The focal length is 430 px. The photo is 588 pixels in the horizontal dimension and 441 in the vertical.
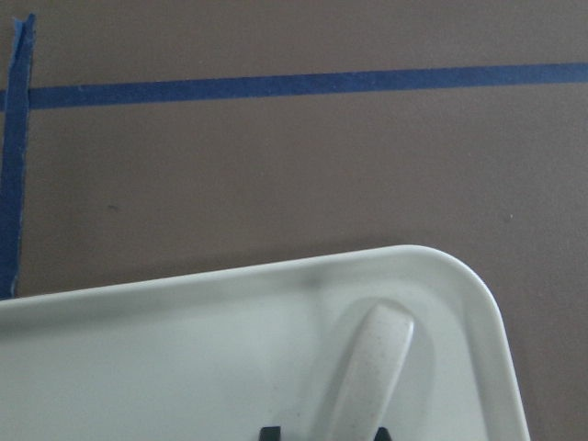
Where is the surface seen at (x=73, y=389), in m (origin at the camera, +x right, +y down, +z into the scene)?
(-0.081, 0.061, 0.157)

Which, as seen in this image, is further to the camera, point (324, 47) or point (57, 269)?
point (324, 47)

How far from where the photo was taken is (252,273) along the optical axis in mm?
169

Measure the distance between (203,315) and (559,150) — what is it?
169 mm

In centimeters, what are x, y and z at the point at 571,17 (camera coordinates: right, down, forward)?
(13.4, -9.9, 20.5)

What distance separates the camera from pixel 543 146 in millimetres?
189

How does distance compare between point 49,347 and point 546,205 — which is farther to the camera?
point 546,205

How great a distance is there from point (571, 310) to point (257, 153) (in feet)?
0.475

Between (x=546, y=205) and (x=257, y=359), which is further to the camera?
(x=546, y=205)

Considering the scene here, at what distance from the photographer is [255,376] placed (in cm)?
16.1

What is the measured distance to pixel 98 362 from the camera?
0.160 meters

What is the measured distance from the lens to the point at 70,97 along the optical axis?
0.604 feet

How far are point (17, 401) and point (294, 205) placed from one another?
127 mm

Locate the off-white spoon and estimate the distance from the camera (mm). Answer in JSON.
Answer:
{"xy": [367, 367], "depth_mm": 162}

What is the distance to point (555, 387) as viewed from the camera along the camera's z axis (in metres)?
0.167

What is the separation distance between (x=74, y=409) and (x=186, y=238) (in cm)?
7.4

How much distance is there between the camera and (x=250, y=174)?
18.0 cm

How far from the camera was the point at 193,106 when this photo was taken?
18.6cm
